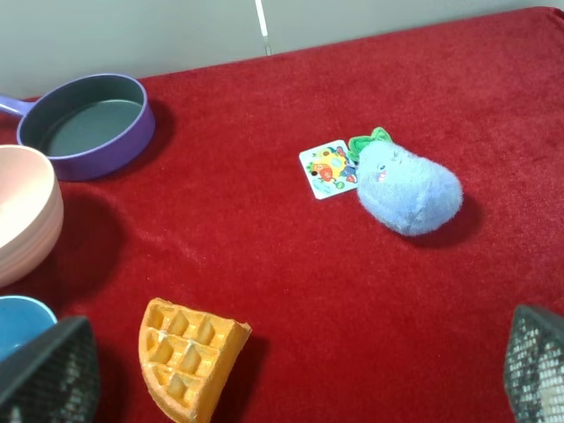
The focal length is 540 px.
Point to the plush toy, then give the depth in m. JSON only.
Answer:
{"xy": [407, 187], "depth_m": 0.427}

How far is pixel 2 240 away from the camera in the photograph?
522 mm

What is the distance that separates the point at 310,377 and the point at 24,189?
1.108 feet

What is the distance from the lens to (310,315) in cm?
42.9

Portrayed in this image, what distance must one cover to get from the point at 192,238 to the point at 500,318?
270 millimetres

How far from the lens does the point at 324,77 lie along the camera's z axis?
62.9cm

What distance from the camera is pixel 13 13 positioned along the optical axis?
2.131ft

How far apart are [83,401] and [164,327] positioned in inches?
12.50

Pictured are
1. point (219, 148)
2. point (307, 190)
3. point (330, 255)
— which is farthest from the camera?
point (219, 148)

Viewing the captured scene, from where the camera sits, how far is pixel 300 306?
1.429 ft

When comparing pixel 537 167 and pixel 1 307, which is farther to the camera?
pixel 537 167

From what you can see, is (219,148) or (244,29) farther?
(244,29)

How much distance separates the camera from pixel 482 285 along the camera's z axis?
0.424m

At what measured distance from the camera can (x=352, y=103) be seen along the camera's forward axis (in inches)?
23.30

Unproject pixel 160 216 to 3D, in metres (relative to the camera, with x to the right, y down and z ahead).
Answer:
(-0.120, 0.004, 0.523)

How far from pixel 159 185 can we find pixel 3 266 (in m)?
0.166

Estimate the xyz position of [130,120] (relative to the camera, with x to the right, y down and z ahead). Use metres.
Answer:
(-0.177, -0.106, 0.624)

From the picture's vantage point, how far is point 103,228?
0.524 meters
